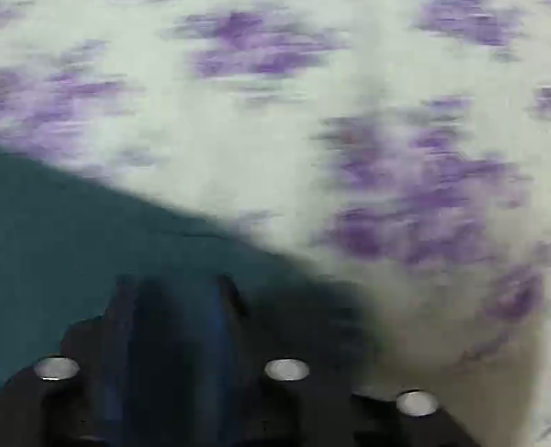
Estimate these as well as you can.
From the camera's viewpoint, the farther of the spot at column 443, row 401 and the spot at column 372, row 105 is the spot at column 372, row 105.
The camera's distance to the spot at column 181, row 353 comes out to 12.7 cm.
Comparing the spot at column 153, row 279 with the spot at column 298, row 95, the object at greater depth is the spot at column 298, row 95.
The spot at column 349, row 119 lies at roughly 15.3 cm from the camera.
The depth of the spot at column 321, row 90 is 15.6 cm.
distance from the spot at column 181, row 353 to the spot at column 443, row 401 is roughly 8.7 cm
